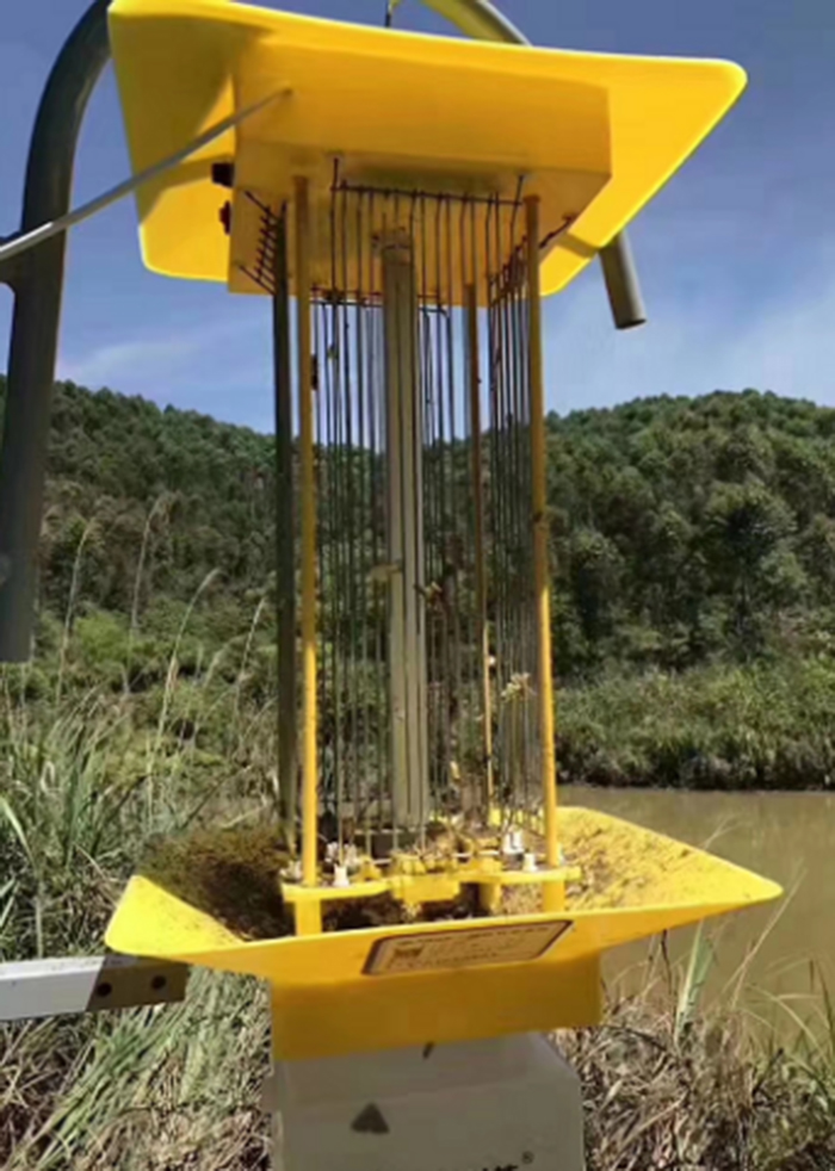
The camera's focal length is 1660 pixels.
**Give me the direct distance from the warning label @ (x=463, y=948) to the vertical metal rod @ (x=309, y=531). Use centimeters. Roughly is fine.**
22

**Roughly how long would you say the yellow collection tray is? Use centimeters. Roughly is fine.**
34

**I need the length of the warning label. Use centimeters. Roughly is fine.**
10

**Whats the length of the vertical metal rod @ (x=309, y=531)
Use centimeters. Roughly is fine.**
37

